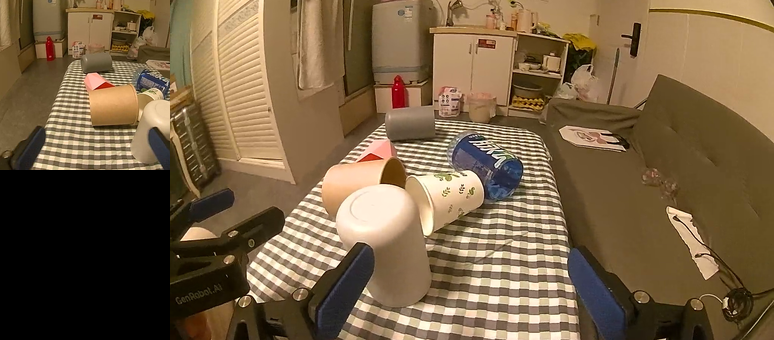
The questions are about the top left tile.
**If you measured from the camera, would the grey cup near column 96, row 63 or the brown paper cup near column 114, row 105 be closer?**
brown paper cup

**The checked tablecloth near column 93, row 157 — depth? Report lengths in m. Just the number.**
0.193

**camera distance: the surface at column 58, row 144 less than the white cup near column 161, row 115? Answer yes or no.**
No.

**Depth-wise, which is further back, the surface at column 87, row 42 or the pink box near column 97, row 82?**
surface at column 87, row 42

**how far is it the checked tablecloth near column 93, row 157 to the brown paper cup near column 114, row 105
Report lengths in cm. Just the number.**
9.8

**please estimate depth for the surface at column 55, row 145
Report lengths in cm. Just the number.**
21.3

